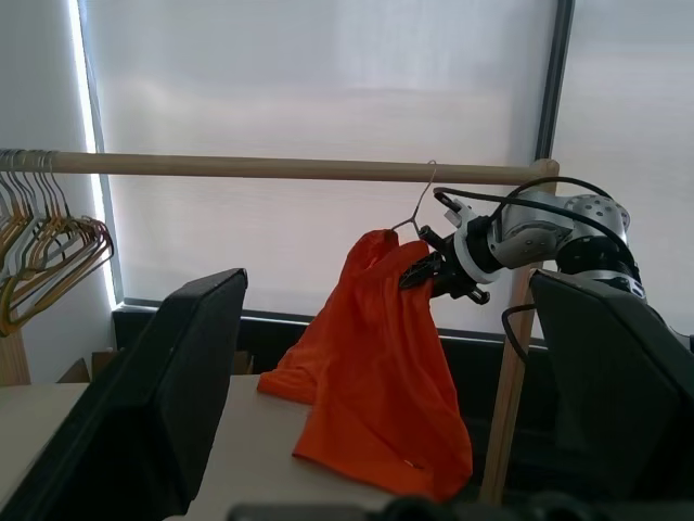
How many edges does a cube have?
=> A cube has twelve edges.
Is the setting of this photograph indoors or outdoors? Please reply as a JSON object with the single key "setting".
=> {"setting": "indoors"}
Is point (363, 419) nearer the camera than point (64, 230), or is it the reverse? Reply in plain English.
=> That would be point (363, 419).
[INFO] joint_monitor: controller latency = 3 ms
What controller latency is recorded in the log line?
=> The recorded controller latency is 3 ms.
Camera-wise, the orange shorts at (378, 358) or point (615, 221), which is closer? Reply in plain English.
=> That's point (615, 221).
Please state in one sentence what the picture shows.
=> A robotic arm is beside an orange garment on a hanger, which is suspended from a wooden rail that also holds a group of empty hangers.
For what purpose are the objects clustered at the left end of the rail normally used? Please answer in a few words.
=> Hanging up clothes
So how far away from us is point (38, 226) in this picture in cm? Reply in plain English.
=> I'd say 58.8 cm.
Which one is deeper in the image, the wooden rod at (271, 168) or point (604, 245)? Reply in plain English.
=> Probably the wooden rod at (271, 168).
